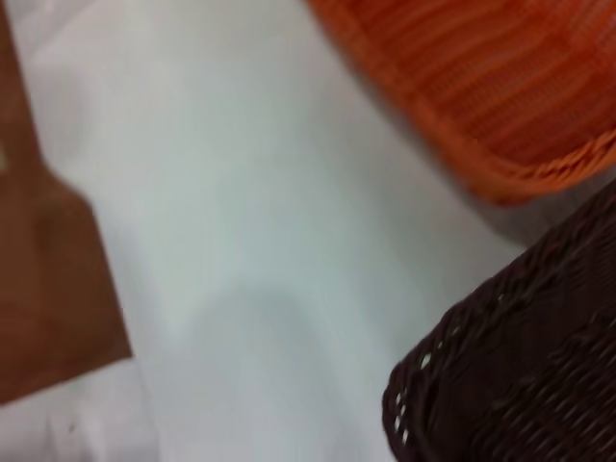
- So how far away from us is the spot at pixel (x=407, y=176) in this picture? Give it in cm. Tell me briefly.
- It's roughly 41 centimetres from the lens.
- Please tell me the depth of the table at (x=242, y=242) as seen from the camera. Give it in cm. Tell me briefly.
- The depth is 39 centimetres.
